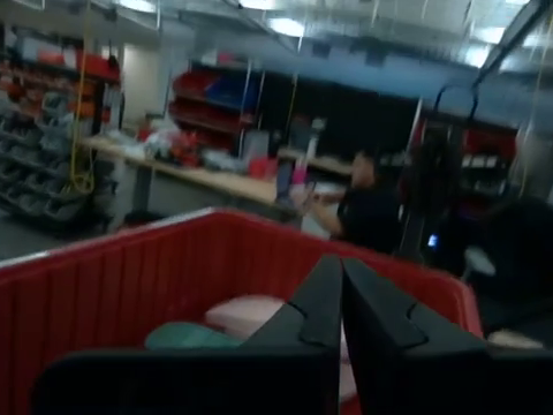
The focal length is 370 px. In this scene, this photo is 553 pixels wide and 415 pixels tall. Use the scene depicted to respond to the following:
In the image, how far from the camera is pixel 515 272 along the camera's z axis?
6.471 ft

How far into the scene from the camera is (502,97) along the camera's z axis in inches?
156.48

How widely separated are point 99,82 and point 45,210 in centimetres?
100.3

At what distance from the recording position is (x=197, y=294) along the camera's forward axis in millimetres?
646

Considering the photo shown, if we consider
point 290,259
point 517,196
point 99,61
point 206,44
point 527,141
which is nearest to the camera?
point 290,259

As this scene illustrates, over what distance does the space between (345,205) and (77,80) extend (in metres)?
2.010

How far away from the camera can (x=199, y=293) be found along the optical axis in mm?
650

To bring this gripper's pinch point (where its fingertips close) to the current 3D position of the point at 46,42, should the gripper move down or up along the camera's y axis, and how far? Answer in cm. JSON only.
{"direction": "up", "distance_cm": 117.5}

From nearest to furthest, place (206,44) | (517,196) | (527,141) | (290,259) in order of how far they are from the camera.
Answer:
(290,259) < (517,196) < (527,141) < (206,44)

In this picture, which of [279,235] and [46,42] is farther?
[46,42]

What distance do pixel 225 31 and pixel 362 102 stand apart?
1.987 m

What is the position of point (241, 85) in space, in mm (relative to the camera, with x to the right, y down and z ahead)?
(-410, -1447, 4504)

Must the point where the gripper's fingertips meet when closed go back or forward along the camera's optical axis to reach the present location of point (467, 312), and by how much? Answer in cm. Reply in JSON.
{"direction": "forward", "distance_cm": 33.0}

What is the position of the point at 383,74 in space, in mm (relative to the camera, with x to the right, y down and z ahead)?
(1249, -1555, 4283)

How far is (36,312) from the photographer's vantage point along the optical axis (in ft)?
1.251

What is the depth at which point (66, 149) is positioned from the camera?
8.761 ft

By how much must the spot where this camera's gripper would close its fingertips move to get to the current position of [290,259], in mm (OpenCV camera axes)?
(7, 68, 522)

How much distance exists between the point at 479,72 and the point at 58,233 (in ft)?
14.405

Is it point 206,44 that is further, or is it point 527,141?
point 206,44

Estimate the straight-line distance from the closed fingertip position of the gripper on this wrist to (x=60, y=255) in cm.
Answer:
37.2

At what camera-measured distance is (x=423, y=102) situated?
418.2 centimetres

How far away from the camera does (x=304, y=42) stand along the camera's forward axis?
452.0cm

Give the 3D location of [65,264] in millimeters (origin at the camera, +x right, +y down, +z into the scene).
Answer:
(-215, 58, 396)

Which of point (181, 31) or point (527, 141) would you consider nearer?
point (527, 141)

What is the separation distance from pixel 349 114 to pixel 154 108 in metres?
2.418

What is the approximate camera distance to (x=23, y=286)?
0.360 m

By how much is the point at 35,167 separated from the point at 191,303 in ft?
8.855
